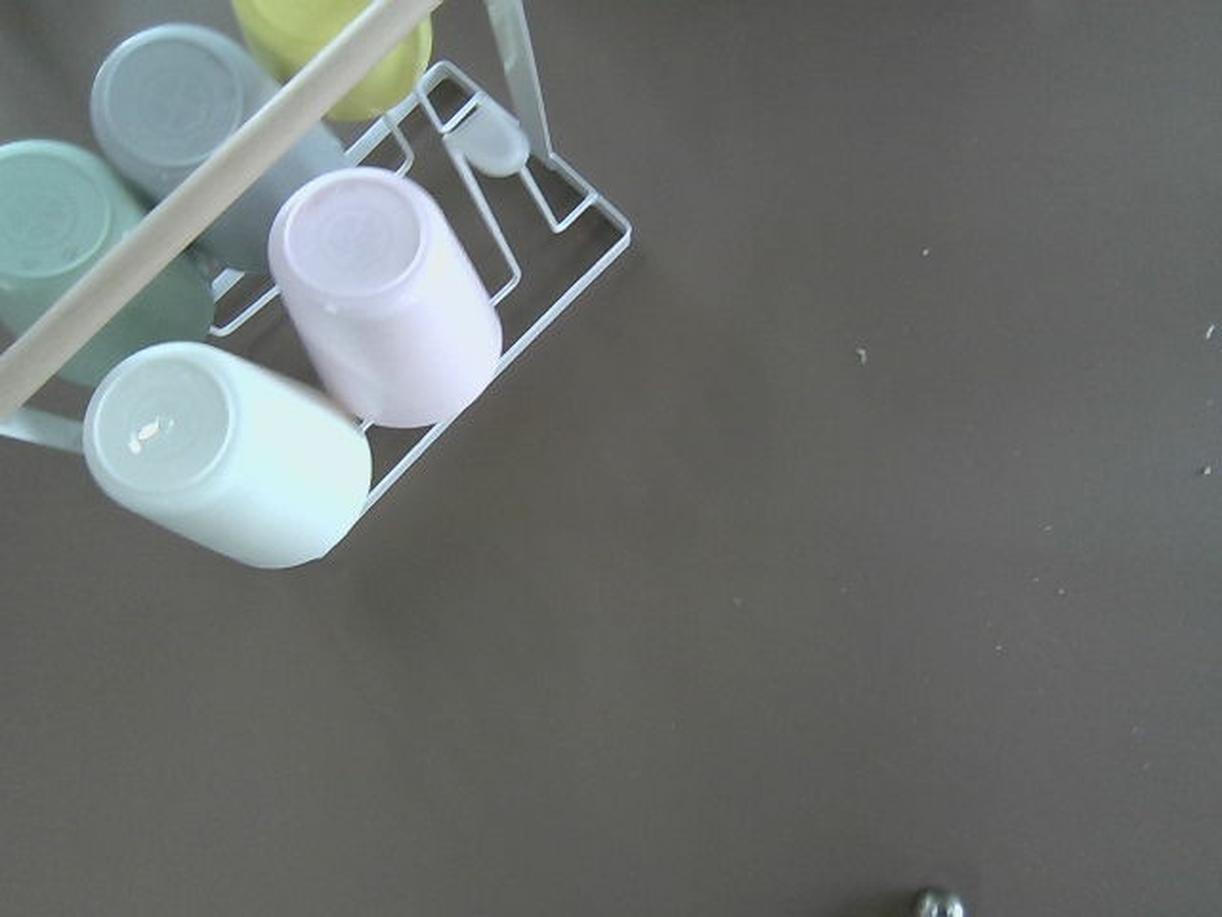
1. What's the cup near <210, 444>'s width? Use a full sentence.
Measured across, the cup near <210, 444> comes to 0.060 m.
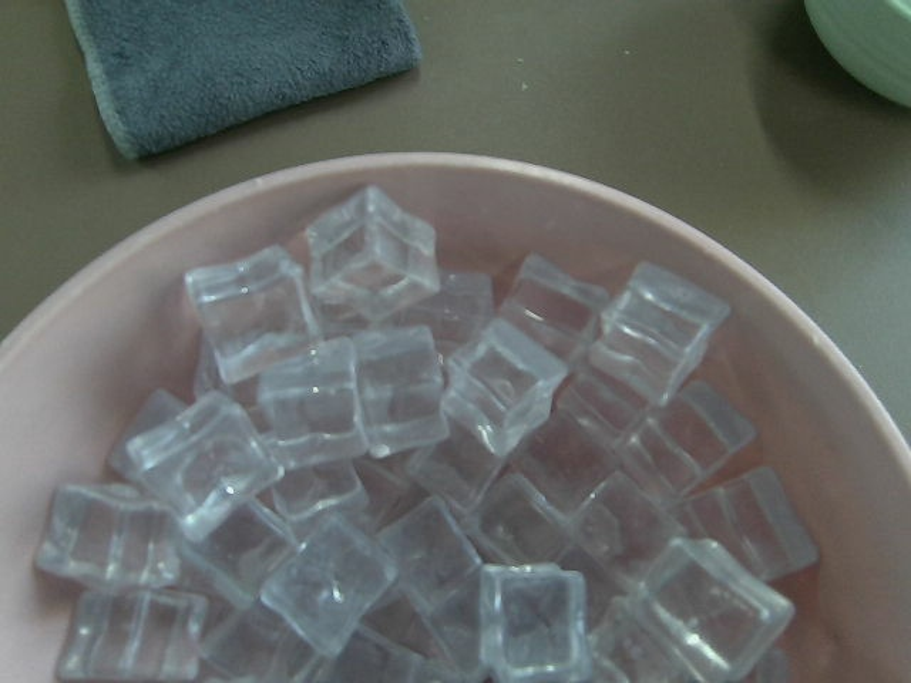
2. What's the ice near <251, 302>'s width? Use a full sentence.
Measured across, the ice near <251, 302> comes to 0.024 m.
